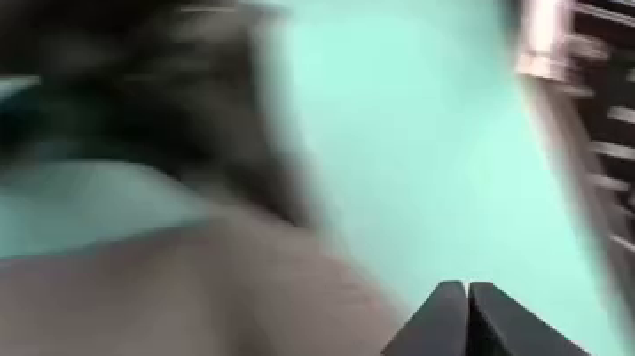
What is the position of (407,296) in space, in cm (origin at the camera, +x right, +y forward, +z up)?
(3.6, 22.5, -4.8)

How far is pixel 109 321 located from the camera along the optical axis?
20.0cm

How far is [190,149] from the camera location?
19.5cm

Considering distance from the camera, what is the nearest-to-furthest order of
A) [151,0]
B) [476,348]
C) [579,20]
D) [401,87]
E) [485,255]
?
1. [476,348]
2. [151,0]
3. [485,255]
4. [401,87]
5. [579,20]

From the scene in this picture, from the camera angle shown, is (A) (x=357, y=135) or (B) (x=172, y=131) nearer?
(B) (x=172, y=131)

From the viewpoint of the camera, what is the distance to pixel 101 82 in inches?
7.22

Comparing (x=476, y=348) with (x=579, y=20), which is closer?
(x=476, y=348)

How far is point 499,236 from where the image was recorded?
0.860 ft

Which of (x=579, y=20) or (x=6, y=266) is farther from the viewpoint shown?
(x=579, y=20)

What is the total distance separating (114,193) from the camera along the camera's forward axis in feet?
0.810

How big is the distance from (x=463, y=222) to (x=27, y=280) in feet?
0.578

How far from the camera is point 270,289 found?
22.0cm

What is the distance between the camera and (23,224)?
22.7 cm

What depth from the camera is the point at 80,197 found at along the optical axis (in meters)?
0.242

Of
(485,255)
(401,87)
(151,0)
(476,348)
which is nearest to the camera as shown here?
(476,348)

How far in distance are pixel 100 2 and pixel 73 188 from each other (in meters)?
0.101

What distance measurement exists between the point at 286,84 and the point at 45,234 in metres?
0.158

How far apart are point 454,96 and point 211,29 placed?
8.63 inches

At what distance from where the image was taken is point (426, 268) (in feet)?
0.785

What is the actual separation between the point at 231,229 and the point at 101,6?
0.101 m

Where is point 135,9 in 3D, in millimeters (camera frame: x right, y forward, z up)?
(-49, 171, 46)

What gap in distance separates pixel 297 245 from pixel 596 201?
0.575 feet

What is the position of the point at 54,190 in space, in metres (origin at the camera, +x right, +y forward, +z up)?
(-0.101, 0.243, -0.005)
